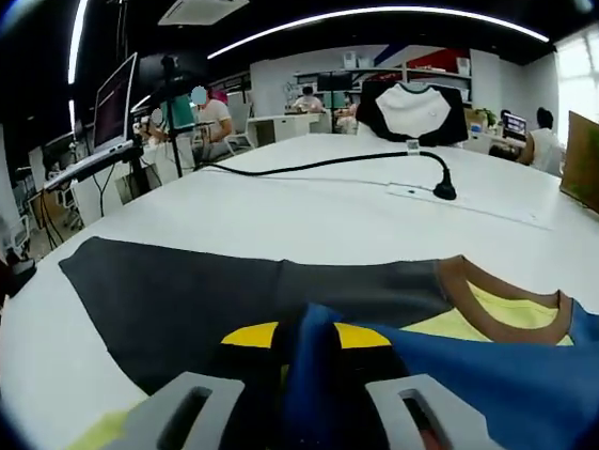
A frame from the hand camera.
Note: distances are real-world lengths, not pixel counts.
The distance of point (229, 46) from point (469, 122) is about 15.1 ft.
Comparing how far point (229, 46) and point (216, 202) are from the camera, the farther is point (229, 46).
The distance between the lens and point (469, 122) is 6.1 ft.
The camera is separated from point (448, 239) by 0.6 ft.
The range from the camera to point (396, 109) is 2.6 ft.
